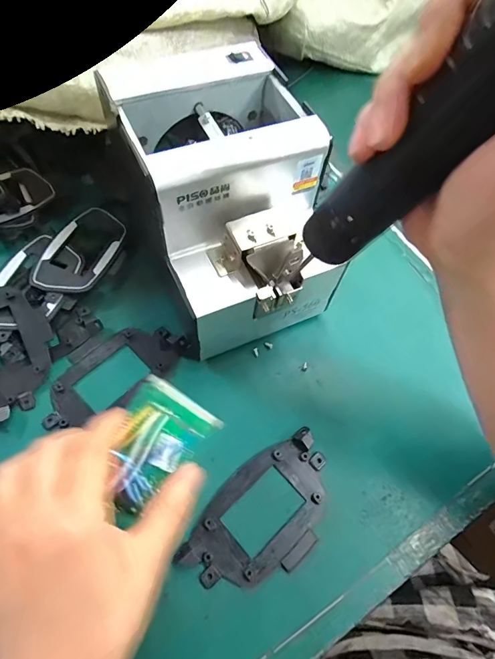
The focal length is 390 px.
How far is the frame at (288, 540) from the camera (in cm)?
27.6
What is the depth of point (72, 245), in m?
0.352
